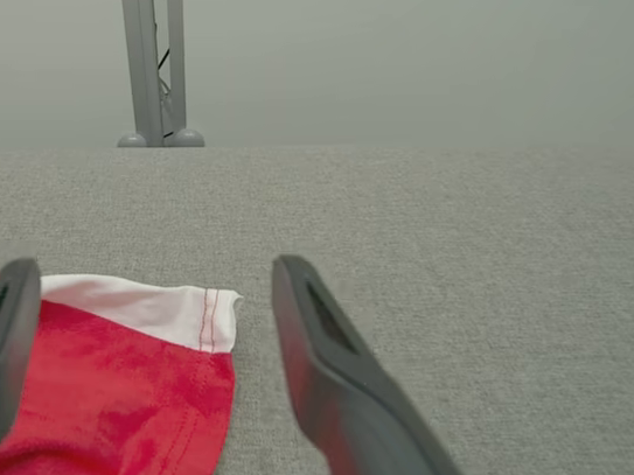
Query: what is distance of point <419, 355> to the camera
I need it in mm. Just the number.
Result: 273
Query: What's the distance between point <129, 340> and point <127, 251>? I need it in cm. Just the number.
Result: 8.8
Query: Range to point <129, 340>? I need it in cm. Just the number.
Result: 22.8
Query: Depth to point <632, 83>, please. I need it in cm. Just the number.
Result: 77.3
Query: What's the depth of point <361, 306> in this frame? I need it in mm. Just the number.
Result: 294
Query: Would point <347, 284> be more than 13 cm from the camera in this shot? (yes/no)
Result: yes
